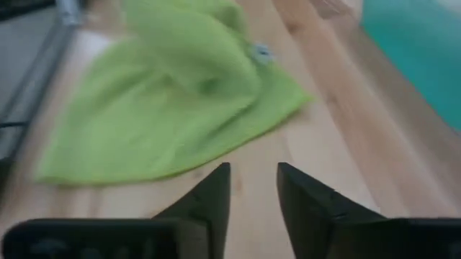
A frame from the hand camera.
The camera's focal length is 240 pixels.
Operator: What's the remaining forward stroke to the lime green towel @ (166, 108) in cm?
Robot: 14.5 cm.
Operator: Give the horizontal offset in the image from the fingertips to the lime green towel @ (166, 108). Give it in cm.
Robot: Left by 8.0 cm.
